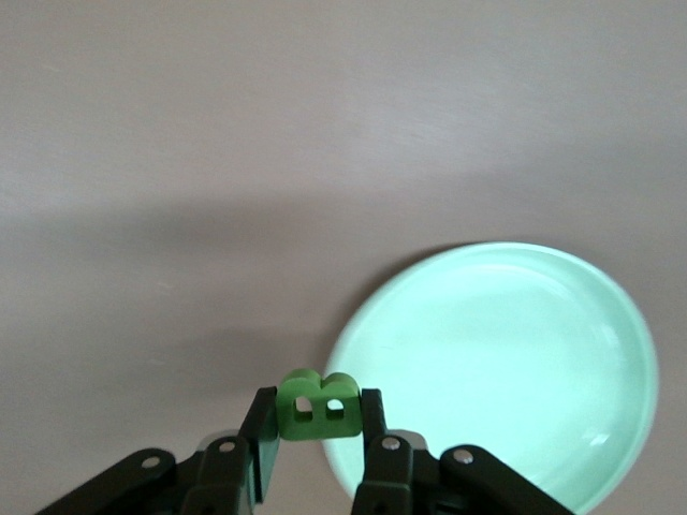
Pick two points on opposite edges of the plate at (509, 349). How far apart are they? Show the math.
Real size ≈ 19.1 cm
Opposite edges: (367, 301), (652, 415)
Apparent size = sqrt((652 - 367)^2 + (415 - 301)^2) = 307 px
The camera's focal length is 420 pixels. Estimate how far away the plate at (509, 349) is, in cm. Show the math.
Depth = focal length * real size / apparent size = 420 * 19.1 / 307 = 26.1 cm
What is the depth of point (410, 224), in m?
0.245
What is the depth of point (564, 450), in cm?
26.8
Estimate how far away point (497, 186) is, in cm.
24.5
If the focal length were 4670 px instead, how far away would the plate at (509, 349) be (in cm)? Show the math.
Depth = focal length * real size / apparent size = 4670 * 19.1 / 307 = 290.5 cm
